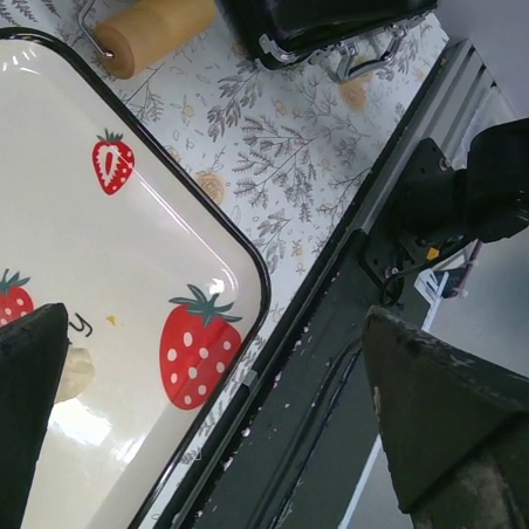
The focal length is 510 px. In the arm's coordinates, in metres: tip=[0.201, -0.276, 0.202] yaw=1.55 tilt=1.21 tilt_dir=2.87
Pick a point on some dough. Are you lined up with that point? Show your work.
Dough: pixel (78, 370)
Spot straight below the gripper: (43, 352)
Error right in the image ≈ 0.013 m
Error up in the image ≈ -0.011 m
Image right, in the arm's axes = (cos(yaw), sin(yaw)) = (cos(1.55), sin(1.55)) = (0.021, 1.000)
Image up, in the arm's axes = (-sin(yaw), cos(yaw)) = (-1.000, 0.021)
Move = error right × image right + error up × image up = 0.013 × (0.021, 1.000) + (-0.011) × (-1.000, 0.021) = (0.011, 0.013) m
Target = tip + move = (0.201, -0.276) + (0.011, 0.013) = (0.212, -0.263) m
Length of the move = √(0.011² + 0.013²) = 0.017 m
Lined up (within 0.02 m)? 0.017 < 0.02, so yes
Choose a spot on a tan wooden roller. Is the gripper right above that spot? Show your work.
Tan wooden roller: pixel (155, 26)
Spot straight below the gripper: (43, 352)
Error right in the image ≈ 0.045 m
Error up in the image ≈ 0.223 m
Image right, in the arm's axes = (cos(yaw), sin(yaw)) = (cos(1.55), sin(1.55)) = (0.021, 1.000)
Image up, in the arm's axes = (-sin(yaw), cos(yaw)) = (-1.000, 0.021)
Move = error right × image right + error up × image up = 0.045 × (0.021, 1.000) + 0.223 × (-1.000, 0.021) = (-0.222, 0.050) m
Target = tip + move = (0.201, -0.276) + (-0.222, 0.050) = (-0.021, -0.226) m
Length of the move = √((-0.222)² + 0.050²) = 0.228 m
Lined up (within 0.02 m)? 0.228 ≥ 0.02, so no
